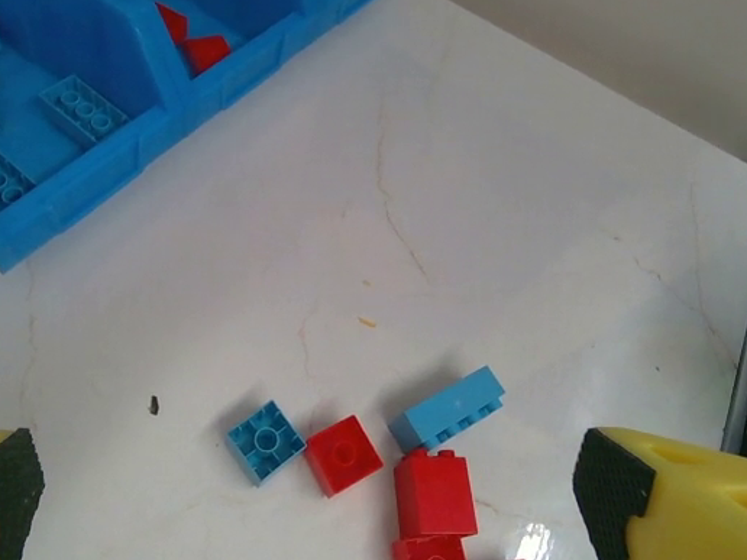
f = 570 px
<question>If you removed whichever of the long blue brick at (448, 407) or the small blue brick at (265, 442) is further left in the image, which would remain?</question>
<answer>the long blue brick</answer>
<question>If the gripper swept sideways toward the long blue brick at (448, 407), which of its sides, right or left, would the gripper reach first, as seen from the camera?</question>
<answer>left</answer>
